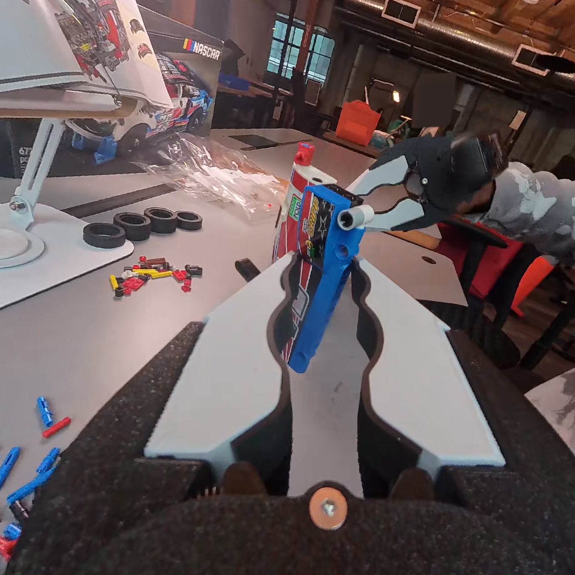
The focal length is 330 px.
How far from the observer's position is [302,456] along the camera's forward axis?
25.4 centimetres

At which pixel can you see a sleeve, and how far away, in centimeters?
(574, 222), 38.6 centimeters

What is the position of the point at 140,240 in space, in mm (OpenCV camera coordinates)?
(-189, -62, 471)

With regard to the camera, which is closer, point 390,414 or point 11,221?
point 390,414

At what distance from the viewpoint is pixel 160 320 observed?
1.147 ft

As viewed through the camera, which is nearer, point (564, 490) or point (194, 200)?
point (564, 490)

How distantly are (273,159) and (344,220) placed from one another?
0.975 metres

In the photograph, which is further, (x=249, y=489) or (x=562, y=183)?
(x=562, y=183)

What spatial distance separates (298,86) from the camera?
3.175 m

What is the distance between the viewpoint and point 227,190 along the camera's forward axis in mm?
641

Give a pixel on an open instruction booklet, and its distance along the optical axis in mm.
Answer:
(13, 1), 251 mm

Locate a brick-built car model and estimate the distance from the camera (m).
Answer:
(318, 282), 0.141 m

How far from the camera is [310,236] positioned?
13.7 centimetres

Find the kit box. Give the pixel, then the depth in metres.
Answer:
[186,96], 0.688 metres

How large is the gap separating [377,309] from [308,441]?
0.205 m

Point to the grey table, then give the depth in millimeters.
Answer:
(78,347), 298 millimeters

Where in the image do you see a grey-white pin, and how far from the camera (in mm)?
[355,217], 114 mm

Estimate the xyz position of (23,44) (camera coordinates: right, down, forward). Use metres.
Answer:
(-0.175, -0.164, 0.252)

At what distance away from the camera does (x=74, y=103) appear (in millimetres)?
323

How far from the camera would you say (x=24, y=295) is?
331 mm

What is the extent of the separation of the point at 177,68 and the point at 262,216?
303 millimetres

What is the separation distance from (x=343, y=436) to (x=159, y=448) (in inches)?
9.53

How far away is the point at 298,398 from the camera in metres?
0.302
